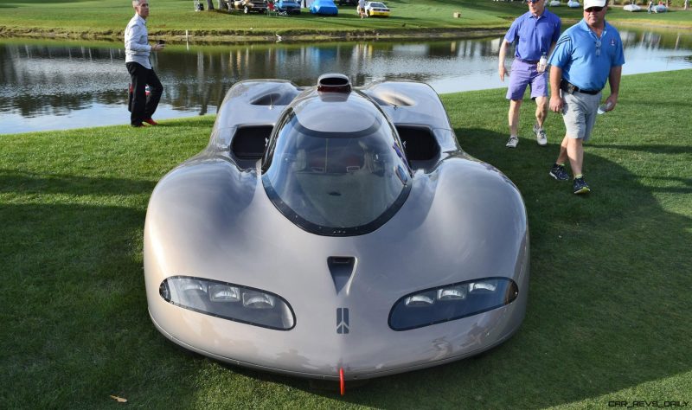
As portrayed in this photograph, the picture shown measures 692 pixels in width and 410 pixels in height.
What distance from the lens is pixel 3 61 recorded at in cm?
1778

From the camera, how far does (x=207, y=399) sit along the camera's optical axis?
245 cm

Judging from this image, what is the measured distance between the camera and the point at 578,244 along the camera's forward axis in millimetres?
4070

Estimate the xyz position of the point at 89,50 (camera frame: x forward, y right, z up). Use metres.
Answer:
(21.17, -10.66, 6.42)

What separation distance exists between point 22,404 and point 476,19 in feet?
146

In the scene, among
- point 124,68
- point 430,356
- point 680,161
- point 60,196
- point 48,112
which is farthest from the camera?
point 124,68

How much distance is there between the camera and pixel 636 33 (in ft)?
127

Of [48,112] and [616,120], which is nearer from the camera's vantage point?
[616,120]

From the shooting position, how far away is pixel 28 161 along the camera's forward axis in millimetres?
5629

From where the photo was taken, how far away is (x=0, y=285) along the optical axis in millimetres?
3295

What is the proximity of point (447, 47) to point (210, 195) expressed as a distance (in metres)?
25.7

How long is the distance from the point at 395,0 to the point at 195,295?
6128 centimetres

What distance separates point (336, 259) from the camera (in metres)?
2.66

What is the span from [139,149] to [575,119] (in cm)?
486

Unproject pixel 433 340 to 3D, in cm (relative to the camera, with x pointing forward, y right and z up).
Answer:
(240, 41, -64)

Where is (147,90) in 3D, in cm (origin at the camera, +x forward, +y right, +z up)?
(770, -300, 173)

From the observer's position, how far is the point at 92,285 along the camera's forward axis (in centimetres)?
334

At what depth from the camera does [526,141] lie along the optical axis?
671 centimetres

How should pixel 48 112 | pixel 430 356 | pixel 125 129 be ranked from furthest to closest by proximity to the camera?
pixel 48 112 → pixel 125 129 → pixel 430 356

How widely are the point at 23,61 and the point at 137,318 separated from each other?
18.9 metres

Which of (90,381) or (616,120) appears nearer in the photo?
(90,381)

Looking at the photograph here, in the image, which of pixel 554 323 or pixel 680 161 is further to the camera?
pixel 680 161

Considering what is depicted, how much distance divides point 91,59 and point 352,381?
19.7 meters
